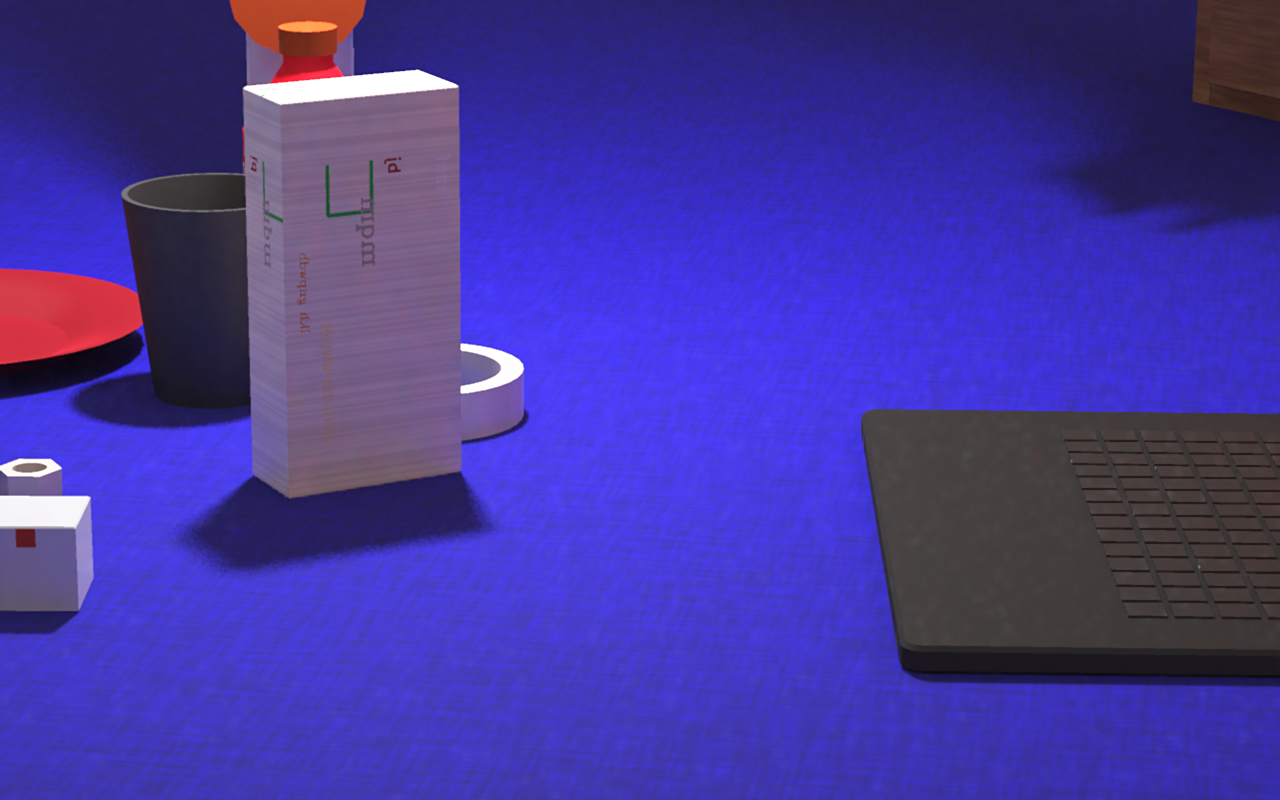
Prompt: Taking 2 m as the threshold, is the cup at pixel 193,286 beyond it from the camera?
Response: No

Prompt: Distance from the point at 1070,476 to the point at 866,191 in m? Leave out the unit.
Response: 0.65

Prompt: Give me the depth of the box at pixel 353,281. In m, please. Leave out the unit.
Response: 1.56

